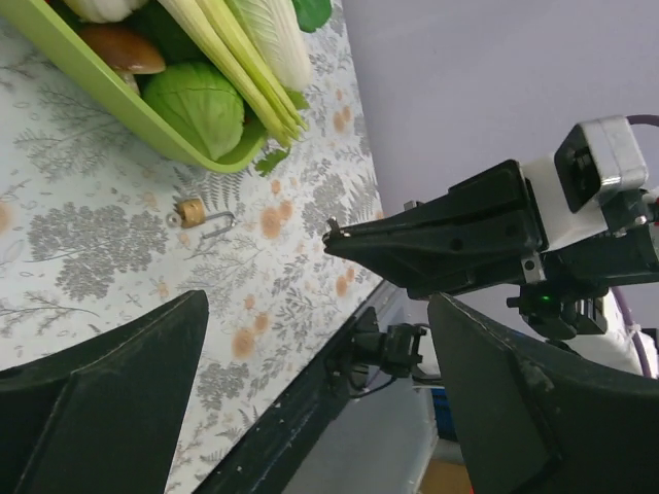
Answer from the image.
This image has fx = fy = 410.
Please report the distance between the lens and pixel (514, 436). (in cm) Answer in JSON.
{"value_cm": 8.4}

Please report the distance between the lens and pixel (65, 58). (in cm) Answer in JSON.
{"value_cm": 31.6}

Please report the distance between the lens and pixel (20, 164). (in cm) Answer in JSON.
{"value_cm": 32.3}

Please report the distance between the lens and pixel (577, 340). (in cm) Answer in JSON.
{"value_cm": 39.3}

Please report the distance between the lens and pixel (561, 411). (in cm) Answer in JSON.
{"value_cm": 6.7}

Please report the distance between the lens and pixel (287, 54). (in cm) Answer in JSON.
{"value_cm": 41.0}

